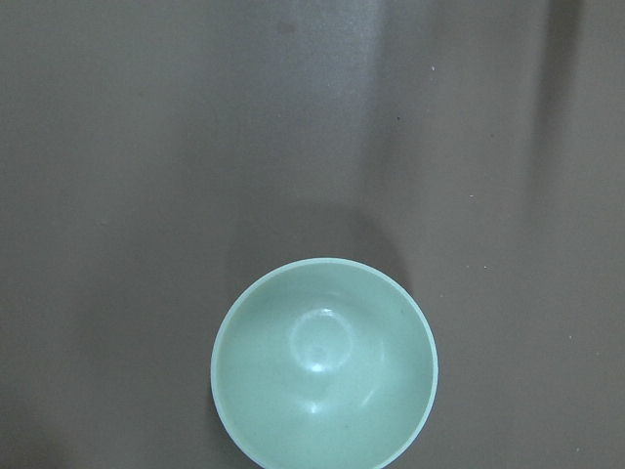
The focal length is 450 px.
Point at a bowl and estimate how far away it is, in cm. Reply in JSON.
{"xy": [324, 366], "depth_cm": 31.9}
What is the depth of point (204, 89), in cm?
32.0
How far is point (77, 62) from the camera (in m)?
0.32
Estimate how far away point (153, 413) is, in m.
0.32
